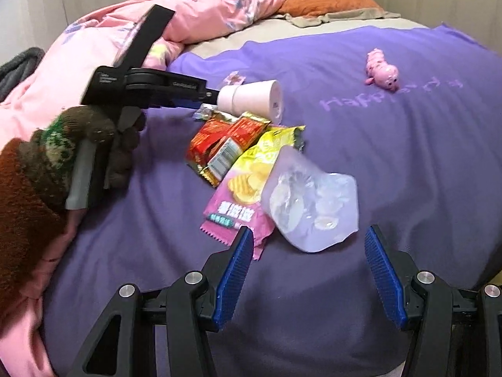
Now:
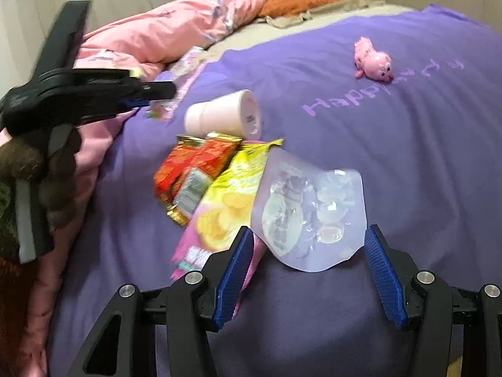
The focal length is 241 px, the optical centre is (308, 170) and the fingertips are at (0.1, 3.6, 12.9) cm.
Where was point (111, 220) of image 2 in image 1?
[140, 173]
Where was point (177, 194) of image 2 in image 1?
[212, 158]
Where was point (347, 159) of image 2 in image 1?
[353, 151]
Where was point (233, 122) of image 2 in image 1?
[263, 106]
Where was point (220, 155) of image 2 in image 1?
[252, 131]
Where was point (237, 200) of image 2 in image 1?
[264, 168]
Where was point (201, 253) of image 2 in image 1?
[232, 206]
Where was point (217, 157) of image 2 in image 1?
[250, 133]
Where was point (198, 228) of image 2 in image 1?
[230, 187]
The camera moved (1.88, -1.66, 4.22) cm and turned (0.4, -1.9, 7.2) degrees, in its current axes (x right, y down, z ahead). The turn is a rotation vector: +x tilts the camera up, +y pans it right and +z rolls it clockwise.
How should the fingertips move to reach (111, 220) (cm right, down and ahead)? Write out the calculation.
In image 1: (140, 173)
Lens distortion: too large to triangulate
Depth ≈ 17.5 cm
Right of the camera ≈ -19.6 cm
Down from the camera ≈ 4.9 cm
From the fingertips = (right, down, depth) − fingertips = (-19.6, 4.9, 17.5) − (0.1, 3.6, 12.9) = (-19.7, 1.3, 4.6) cm
Would the fingertips close on that exact spot? no
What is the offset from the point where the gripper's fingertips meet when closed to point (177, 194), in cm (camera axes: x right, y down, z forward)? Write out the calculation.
In image 1: (212, 158)
Lens distortion: too large to triangulate
Depth ≈ 16.1 cm
Right of the camera ≈ -9.9 cm
Down from the camera ≈ 1.8 cm
From the fingertips = (right, down, depth) − fingertips = (-9.9, 1.8, 16.1) − (0.1, 3.6, 12.9) = (-10.0, -1.8, 3.2) cm
Would the fingertips close on that exact spot? no
